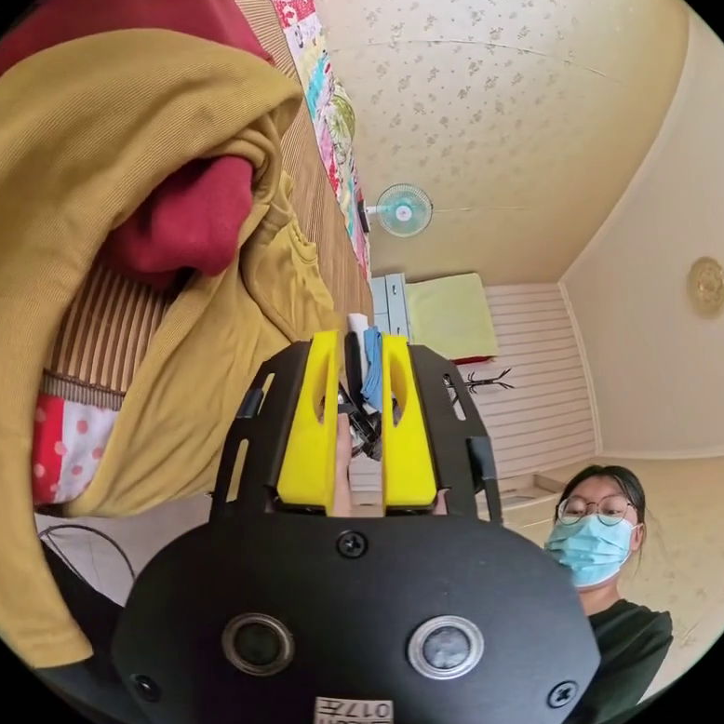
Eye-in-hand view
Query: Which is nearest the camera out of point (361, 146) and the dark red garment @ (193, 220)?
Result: The dark red garment @ (193, 220)
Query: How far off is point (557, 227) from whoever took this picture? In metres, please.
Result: ~2.30 m
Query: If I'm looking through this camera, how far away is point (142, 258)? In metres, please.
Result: ~0.14 m
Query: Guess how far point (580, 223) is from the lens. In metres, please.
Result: ~2.18 m
